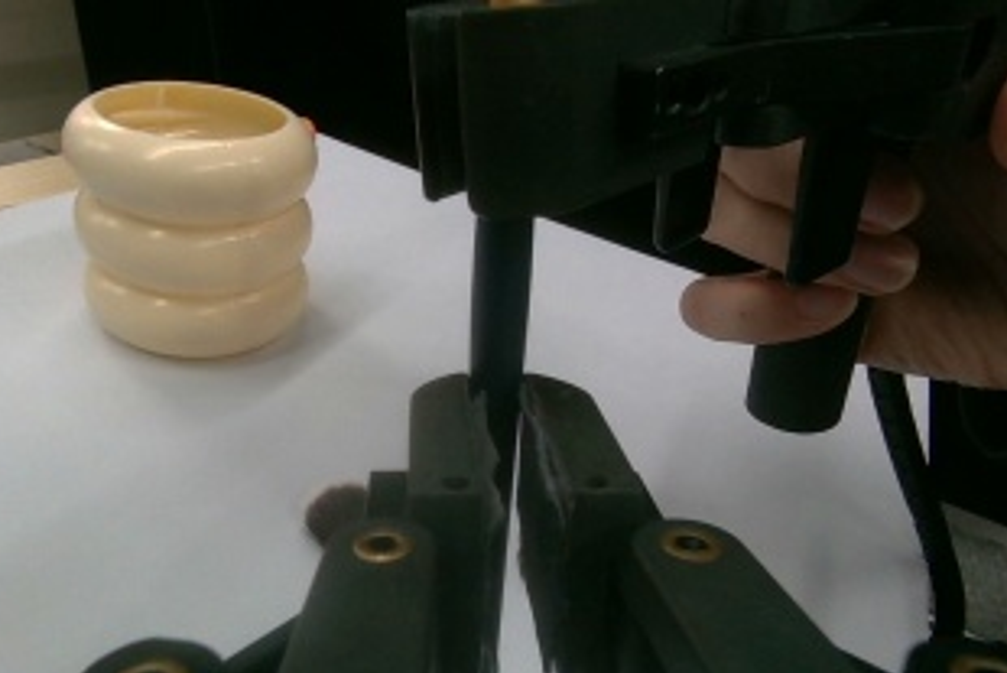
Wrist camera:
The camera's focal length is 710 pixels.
Measure the width of the cream holder at 193,154 from the image.
Answer:
97 millimetres, roughly.
Quick one: depth of the cream holder at 193,154?
Answer:
Maybe 266 millimetres.
